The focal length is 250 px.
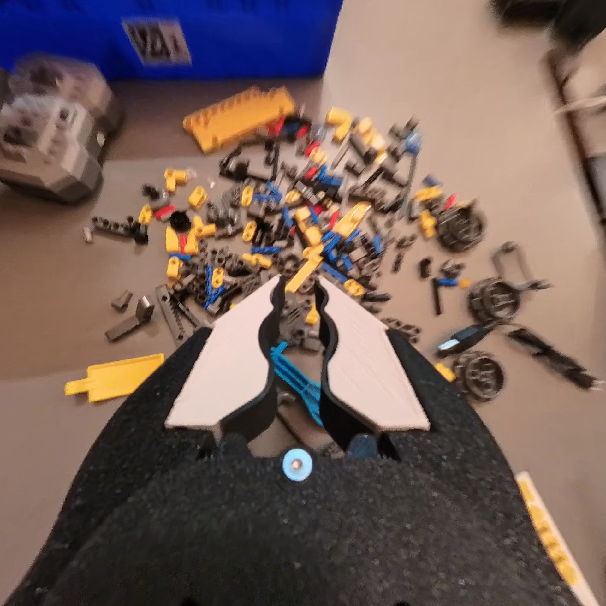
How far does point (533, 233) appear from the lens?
0.751 feet

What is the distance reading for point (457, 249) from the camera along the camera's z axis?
0.222 metres

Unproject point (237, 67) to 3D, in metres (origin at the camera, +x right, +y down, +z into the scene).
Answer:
(-0.057, -0.206, 0.223)

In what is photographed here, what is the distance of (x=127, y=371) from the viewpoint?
0.186m

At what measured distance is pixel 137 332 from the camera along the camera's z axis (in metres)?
0.193

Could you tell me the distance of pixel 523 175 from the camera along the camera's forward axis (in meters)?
0.238

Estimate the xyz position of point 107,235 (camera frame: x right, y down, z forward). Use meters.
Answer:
(-0.156, -0.054, 0.203)

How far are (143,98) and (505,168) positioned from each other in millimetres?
334

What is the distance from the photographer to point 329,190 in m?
0.211

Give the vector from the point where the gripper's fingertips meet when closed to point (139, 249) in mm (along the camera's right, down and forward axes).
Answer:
(-131, -28, 51)

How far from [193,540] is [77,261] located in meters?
0.233

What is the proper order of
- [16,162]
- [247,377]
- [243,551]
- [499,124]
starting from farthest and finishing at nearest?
[499,124]
[16,162]
[247,377]
[243,551]

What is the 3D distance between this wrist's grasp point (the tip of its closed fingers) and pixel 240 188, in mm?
113

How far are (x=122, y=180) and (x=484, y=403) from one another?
1.136ft

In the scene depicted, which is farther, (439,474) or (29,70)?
(29,70)

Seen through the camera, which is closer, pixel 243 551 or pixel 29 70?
pixel 243 551

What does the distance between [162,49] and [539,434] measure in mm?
427

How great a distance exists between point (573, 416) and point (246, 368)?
10.93 inches

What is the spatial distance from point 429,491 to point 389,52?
0.351 meters

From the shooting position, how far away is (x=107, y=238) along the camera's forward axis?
0.203m

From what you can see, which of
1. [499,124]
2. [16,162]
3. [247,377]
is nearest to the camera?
[247,377]

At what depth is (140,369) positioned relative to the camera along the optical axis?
187 mm

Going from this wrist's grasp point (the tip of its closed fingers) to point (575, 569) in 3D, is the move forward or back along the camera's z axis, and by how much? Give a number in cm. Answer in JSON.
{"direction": "forward", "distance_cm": 3.5}

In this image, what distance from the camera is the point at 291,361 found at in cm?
19.8

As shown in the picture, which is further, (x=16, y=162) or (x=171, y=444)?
(x=16, y=162)

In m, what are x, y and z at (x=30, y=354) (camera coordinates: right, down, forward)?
(-0.199, 0.038, 0.186)

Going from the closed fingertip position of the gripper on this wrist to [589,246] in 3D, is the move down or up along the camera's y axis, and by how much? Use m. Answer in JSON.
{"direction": "up", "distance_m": 0.037}
